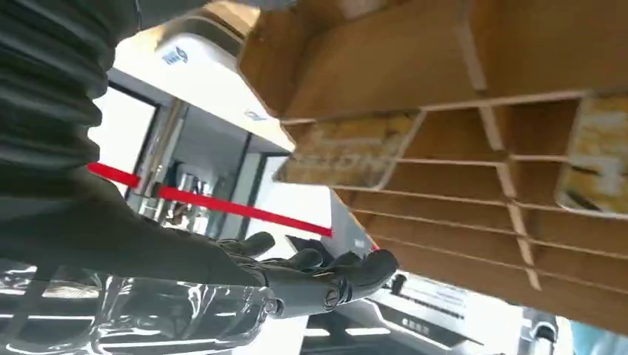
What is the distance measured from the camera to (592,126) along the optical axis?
0.265 ft

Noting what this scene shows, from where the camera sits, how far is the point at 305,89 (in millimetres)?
171

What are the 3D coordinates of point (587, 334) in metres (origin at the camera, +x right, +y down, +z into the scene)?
(0.549, 0.312, 0.638)

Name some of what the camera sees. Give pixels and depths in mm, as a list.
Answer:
- card [348,155]: 126 mm

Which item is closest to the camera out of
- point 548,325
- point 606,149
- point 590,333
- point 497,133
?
point 606,149

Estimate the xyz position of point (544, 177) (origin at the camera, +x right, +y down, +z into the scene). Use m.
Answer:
(0.097, -0.001, 0.133)

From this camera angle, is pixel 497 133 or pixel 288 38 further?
pixel 288 38

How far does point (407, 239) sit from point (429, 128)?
8.8 centimetres

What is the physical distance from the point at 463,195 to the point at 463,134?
3.0 cm

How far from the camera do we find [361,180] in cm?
11.1

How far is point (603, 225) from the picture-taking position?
13.6 cm

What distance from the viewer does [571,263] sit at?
0.519 ft

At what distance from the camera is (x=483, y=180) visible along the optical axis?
147 mm

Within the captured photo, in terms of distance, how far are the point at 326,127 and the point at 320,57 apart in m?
0.05

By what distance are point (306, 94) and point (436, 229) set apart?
0.12 metres

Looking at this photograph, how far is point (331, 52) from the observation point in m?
0.17

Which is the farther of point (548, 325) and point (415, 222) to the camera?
point (548, 325)

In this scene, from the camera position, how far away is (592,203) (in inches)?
2.68
